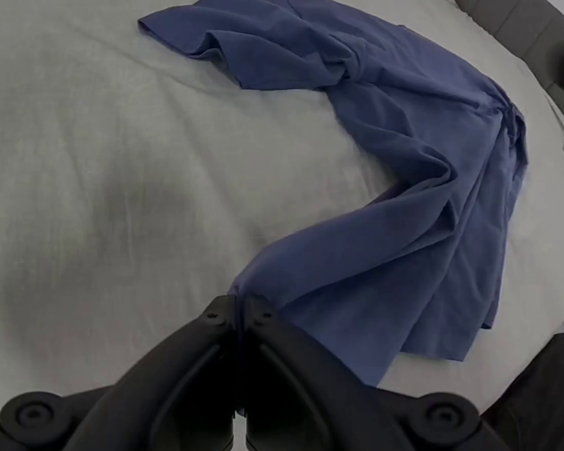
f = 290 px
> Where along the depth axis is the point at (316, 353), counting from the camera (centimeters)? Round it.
7 centimeters from the camera.
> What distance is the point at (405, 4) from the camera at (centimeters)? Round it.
About 49 centimeters.
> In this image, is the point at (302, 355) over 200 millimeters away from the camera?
No
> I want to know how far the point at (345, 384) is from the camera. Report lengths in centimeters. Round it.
Depth: 6 centimeters.
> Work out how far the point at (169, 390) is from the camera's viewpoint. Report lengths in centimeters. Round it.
I'd estimate 6 centimeters.
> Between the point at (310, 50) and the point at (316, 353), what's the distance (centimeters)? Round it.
Estimated: 25 centimeters.
